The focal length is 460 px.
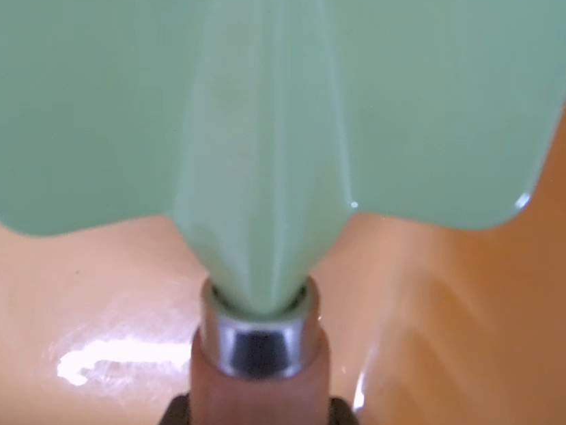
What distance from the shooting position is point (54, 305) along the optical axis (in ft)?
0.378

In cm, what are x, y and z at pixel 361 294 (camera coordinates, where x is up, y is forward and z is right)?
(-1.9, 12.5, 2.0)

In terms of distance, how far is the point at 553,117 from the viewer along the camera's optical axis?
0.064m

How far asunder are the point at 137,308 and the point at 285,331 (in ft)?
0.201

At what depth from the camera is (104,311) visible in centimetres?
11.7

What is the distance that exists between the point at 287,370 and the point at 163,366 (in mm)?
65

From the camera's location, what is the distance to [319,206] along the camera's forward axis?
0.066 meters

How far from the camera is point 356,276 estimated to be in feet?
0.403

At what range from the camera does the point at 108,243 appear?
4.32 inches

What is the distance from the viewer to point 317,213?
0.219ft

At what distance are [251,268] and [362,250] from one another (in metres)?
0.058

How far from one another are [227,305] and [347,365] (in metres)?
0.073

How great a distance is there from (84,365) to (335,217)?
8.9 centimetres

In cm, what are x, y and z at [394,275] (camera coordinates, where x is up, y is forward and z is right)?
(-1.4, 12.3, 2.8)

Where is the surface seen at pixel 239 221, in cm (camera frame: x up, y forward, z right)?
(-0.1, 6.5, -0.6)

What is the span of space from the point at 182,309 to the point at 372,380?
57mm

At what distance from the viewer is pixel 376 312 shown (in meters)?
0.128

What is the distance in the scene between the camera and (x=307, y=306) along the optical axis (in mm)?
72
